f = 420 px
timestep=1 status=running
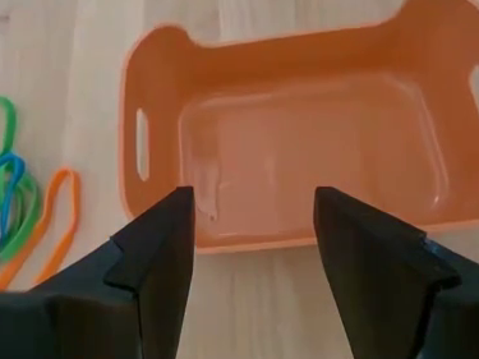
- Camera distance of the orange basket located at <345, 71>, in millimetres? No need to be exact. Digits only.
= 220
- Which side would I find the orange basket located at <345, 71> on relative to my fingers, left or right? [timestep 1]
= right
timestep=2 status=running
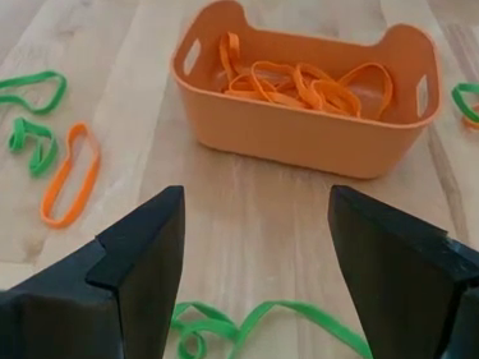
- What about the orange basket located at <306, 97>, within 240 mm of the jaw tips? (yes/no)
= yes
